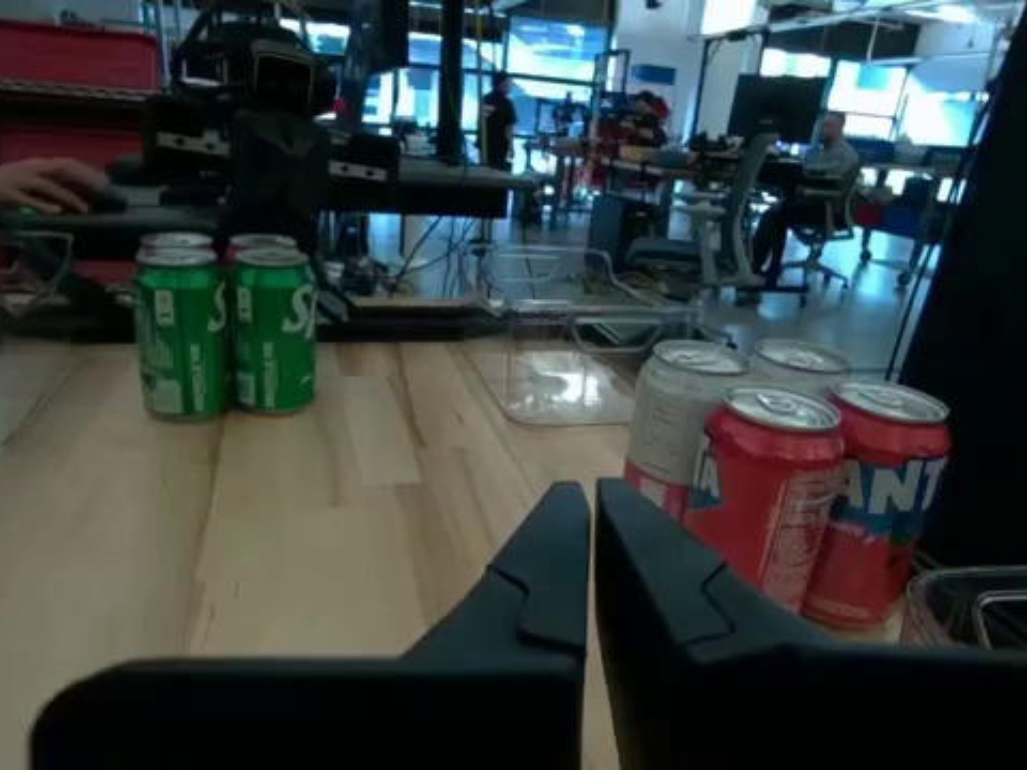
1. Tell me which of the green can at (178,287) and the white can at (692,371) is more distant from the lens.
green can
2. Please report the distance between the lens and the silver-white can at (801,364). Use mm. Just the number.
397
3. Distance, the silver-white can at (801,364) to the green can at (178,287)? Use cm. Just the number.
41.4
